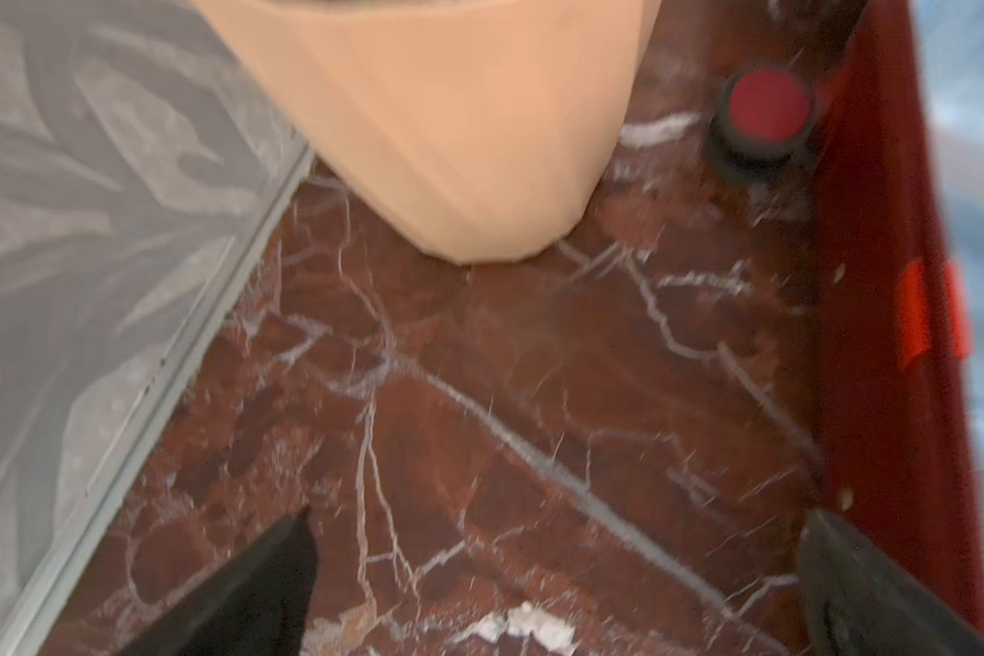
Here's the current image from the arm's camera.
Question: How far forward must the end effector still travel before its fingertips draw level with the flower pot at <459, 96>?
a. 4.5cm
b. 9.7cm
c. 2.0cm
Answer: b

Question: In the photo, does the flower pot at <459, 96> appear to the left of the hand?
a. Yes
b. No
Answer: a

